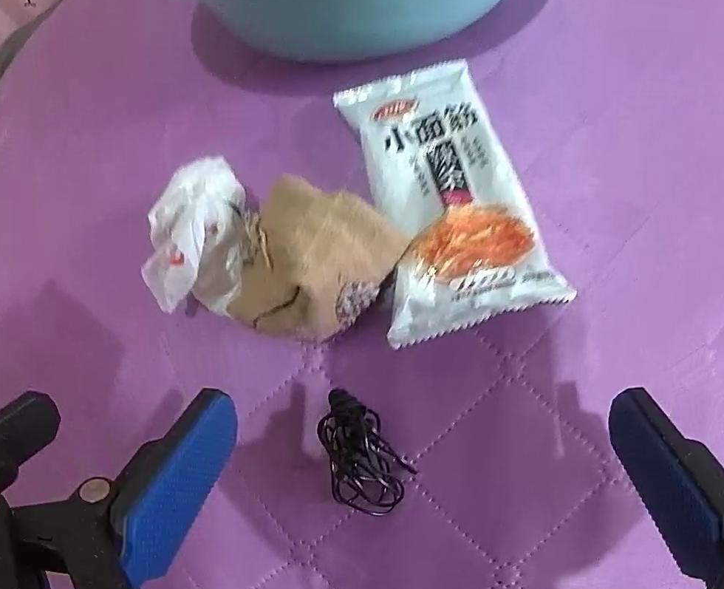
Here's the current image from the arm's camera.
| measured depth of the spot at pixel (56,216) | 26 centimeters |
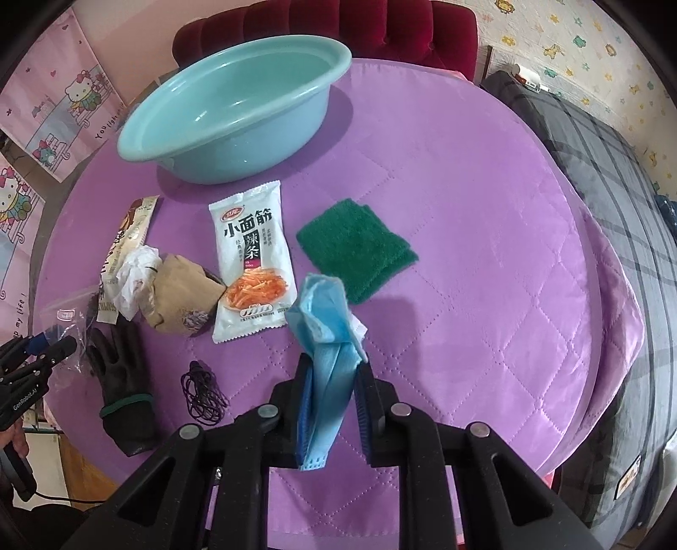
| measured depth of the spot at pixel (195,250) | 22 centimeters |
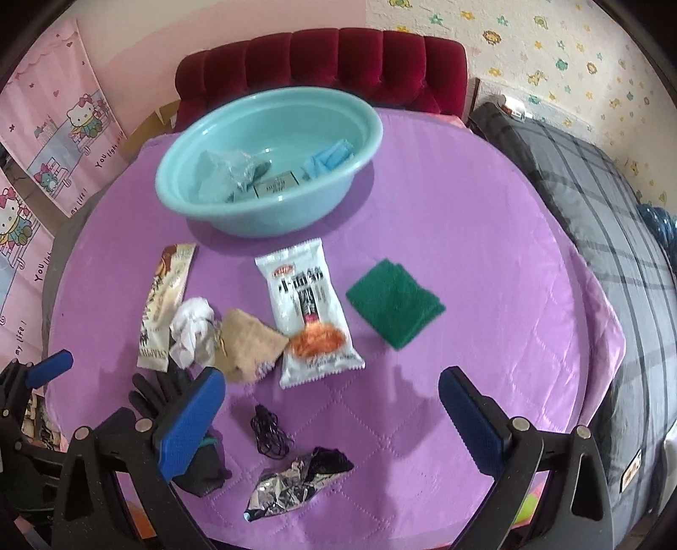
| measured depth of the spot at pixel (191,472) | 15 centimeters |
